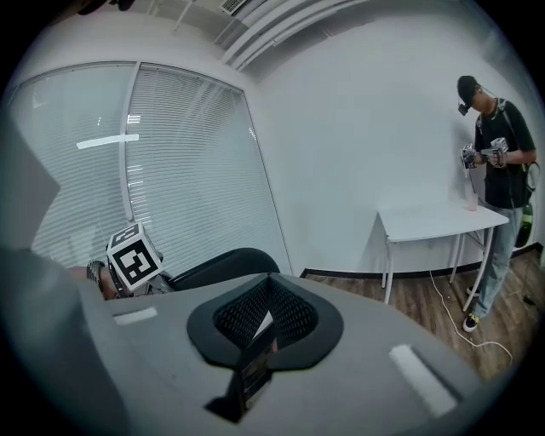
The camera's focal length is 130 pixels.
[INFO] point column 364, row 260 depth estimate: 1041 mm
[INFO] point column 238, row 99 / point column 364, row 260 distance: 1962 mm
[INFO] distance from camera to point column 371, row 219: 936 mm
[INFO] depth at point column 195, row 192: 648 mm
[INFO] measured distance point column 371, row 219 to point column 195, row 192: 1321 mm
[INFO] range to point column 238, row 99: 948 mm
[INFO] distance from camera to point column 203, row 229: 670 mm
